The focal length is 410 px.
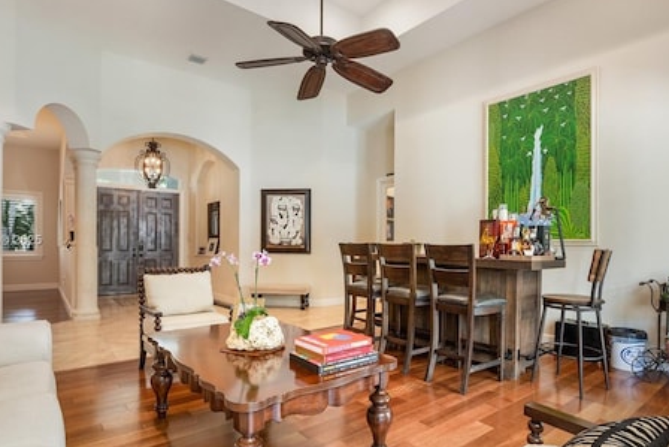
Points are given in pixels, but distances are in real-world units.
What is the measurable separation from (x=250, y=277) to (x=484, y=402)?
14.9ft

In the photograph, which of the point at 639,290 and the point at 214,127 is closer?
the point at 639,290

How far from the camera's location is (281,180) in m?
6.78

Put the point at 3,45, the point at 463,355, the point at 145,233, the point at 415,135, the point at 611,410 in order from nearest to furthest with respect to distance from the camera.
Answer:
the point at 611,410, the point at 463,355, the point at 3,45, the point at 415,135, the point at 145,233

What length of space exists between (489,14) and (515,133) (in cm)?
134

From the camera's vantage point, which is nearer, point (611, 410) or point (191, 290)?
point (611, 410)

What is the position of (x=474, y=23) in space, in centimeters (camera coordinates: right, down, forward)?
(159, -227, 477)

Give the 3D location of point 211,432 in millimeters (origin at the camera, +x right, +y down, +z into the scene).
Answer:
(-703, 1196, 2255)

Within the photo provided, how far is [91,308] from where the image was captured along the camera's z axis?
5.42 m

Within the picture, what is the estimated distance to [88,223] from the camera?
18.0 ft

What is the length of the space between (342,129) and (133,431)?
5.82 meters

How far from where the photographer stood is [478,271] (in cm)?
361

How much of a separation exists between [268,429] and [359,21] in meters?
5.03

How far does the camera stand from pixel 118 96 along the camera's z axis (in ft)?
17.8

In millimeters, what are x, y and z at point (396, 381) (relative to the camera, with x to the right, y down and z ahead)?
(486, 1249, 3145)

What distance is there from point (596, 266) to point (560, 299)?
1.19ft

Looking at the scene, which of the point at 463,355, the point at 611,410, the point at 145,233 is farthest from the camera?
the point at 145,233

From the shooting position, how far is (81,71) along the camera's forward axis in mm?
5053

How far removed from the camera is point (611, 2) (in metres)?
3.93

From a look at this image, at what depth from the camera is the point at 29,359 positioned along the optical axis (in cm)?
212

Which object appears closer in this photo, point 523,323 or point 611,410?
point 611,410

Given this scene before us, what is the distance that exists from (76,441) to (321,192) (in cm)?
523

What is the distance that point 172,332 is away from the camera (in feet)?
8.24
